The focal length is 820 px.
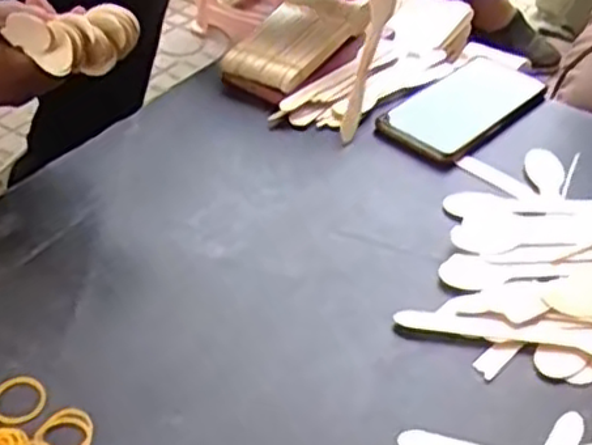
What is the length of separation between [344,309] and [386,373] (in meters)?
0.053

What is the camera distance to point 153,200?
606mm

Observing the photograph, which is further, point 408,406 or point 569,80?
point 569,80

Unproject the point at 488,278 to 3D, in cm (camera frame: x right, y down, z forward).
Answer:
(12.8, 3.7, 54.3)

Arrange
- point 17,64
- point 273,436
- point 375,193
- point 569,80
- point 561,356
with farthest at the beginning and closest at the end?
point 569,80 > point 375,193 > point 17,64 > point 561,356 > point 273,436

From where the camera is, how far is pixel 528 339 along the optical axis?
50.9 centimetres

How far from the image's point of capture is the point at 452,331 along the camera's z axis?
1.686ft

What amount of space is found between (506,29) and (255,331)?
4.132 feet

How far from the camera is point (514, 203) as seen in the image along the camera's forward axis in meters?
0.610

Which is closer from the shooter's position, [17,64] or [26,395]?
[26,395]

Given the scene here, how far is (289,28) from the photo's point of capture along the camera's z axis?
0.738 meters

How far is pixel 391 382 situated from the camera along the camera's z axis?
1.585 feet

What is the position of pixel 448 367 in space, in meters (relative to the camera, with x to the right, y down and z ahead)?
(0.093, 0.088, 0.496)

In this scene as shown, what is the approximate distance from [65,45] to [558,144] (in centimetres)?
39.8

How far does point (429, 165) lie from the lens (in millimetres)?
654

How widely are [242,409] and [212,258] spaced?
0.127m

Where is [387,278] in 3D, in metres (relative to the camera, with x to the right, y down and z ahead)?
(0.061, 0.037, 0.544)

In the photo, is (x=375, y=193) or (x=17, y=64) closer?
(x=17, y=64)

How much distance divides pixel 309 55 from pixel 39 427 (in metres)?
0.404

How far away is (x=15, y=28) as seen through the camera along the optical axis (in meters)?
0.552

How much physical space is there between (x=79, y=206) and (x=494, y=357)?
307 millimetres

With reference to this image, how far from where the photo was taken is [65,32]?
1.692 ft

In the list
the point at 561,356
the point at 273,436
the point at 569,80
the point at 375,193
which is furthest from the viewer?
the point at 569,80
